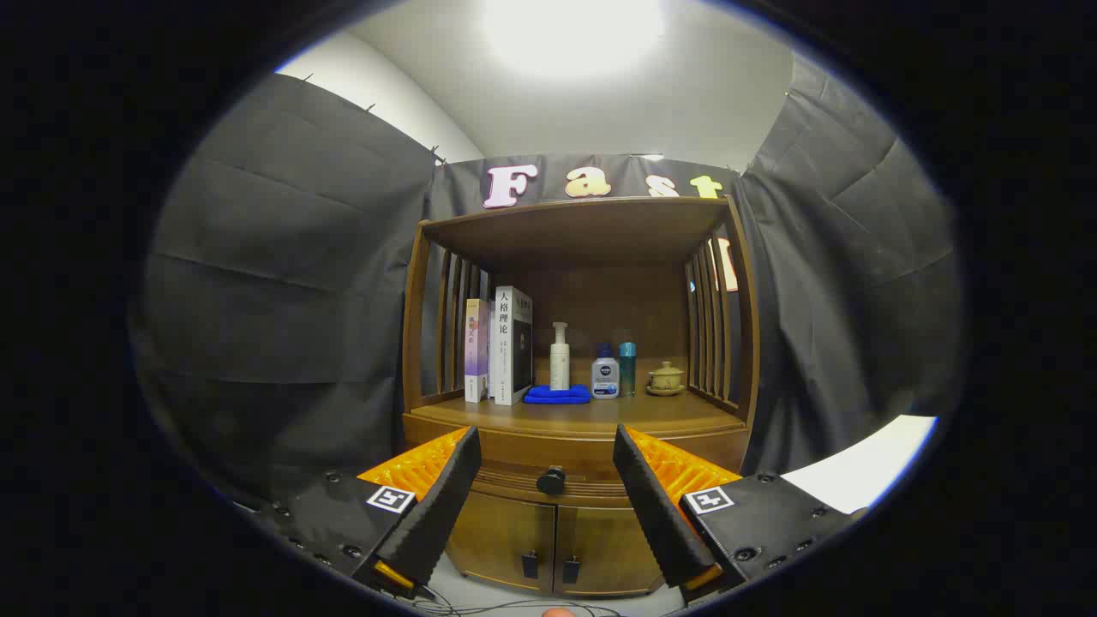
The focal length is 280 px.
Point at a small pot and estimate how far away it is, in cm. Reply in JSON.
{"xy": [668, 375], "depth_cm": 57.0}
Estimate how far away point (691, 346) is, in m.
0.632
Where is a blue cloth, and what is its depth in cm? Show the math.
Location: (542, 397)
Edge pixels: (526, 394), (590, 394)
Apparent size = 590 - 526 = 64 px
Real size: about 12.7 cm
Depth = focal length * real size / apparent size = 280 * 12.7 / 64 = 55.6 cm
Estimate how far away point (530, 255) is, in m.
0.650
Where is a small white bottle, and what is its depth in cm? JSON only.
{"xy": [558, 350], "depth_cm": 61.9}
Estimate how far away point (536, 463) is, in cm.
34.6
